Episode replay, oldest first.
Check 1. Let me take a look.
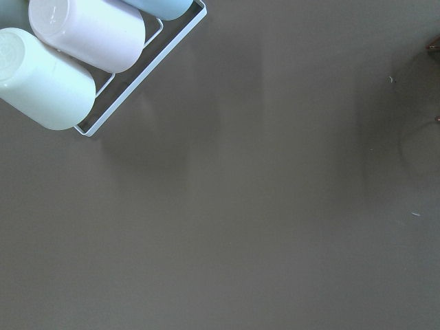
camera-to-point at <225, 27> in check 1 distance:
16.5 inches.
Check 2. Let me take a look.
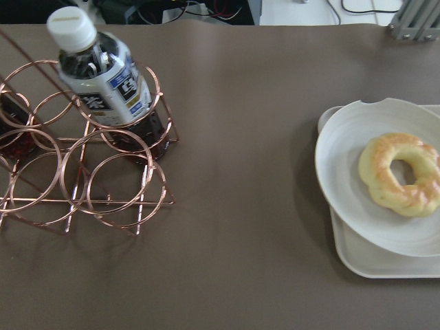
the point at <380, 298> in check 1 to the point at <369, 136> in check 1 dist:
7.5 inches.
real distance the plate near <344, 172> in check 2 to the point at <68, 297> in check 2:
14.4 inches.
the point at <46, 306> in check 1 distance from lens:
16.2 inches.
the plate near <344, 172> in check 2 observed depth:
15.9 inches.
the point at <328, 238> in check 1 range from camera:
15.1 inches.
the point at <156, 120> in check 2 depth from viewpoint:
15.0 inches.
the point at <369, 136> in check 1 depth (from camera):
15.3 inches.
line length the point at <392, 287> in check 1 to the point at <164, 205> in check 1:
11.4 inches.
